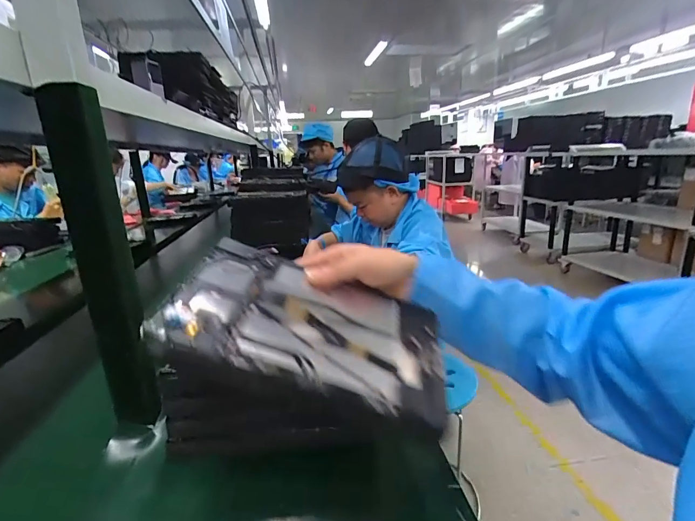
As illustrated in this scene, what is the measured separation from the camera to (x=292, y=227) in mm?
1335

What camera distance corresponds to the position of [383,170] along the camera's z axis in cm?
92.3

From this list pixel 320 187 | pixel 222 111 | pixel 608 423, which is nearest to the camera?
pixel 608 423

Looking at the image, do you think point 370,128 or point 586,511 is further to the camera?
point 370,128

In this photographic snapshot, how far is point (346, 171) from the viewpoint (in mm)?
932

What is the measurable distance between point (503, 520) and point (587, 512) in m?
0.244

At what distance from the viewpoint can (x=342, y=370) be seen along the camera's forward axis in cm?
30.5

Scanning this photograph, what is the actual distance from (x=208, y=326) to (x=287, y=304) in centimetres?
7.3

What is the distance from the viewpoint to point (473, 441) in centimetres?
125.7

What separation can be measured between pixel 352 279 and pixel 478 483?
1113mm

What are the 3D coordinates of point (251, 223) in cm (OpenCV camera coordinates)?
(-33.3, -13.0, 130.0)

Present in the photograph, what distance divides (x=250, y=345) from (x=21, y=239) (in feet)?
5.639

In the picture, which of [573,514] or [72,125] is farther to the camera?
[573,514]

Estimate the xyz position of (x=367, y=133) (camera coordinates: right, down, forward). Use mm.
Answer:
(94, -608, 1800)

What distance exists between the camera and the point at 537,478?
46.24 inches

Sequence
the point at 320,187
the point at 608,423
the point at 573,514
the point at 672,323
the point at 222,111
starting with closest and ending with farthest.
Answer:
the point at 672,323 → the point at 608,423 → the point at 320,187 → the point at 573,514 → the point at 222,111

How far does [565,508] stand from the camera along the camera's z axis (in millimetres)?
1103

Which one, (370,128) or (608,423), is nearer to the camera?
(608,423)

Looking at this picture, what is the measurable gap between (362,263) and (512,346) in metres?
0.197

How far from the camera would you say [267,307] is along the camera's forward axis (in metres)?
0.334

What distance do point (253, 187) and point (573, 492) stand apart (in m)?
1.417

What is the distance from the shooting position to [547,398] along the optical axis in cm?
44.4

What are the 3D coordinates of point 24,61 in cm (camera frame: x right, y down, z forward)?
(-31.8, -19.6, 37.1)
